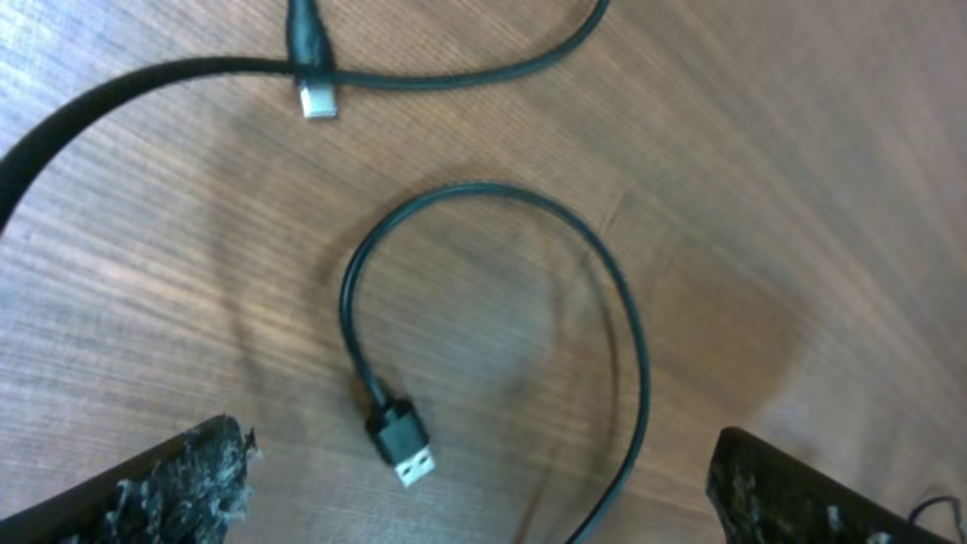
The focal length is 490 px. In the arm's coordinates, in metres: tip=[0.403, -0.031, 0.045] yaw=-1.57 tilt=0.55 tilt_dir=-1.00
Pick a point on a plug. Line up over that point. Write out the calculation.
Plug: pixel (395, 425)
Where the gripper would land: (391, 356)
Error right in the picture ~ -0.002 m
Error up in the picture ~ -0.017 m
Picture right, in the arm's axes = (cos(yaw), sin(yaw)) = (cos(-1.57), sin(-1.57)) = (0.001, -1.000)
Picture up, in the arm's axes = (-sin(yaw), cos(yaw)) = (1.000, 0.001)
Move = error right * picture right + error up * picture up = -0.002 * (0.001, -1.000) + (-0.017) * (1.000, 0.001) = (-0.017, 0.002) m
New position = tip + move = (0.403, -0.031) + (-0.017, 0.002) = (0.386, -0.029) m
Length of the move = sqrt((-0.017)**2 + 0.002**2) = 0.017 m
Lined up already (within 0.02 m)? 0.017 < 0.02, so yes
